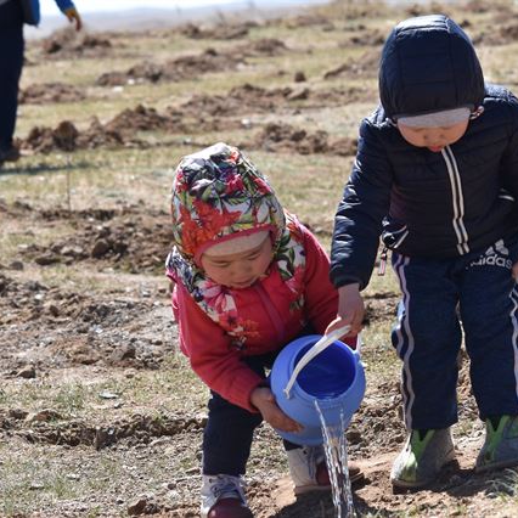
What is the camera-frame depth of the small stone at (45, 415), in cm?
894.2
